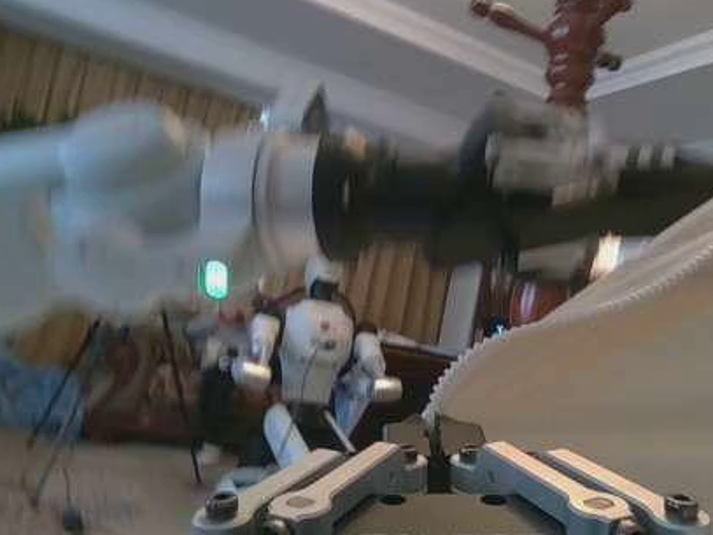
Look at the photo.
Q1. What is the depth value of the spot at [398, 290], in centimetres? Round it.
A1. 542 cm

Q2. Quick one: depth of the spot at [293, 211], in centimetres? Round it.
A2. 33 cm

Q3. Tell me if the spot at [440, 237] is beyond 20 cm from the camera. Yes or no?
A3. yes

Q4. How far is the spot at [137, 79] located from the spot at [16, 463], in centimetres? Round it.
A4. 280 cm

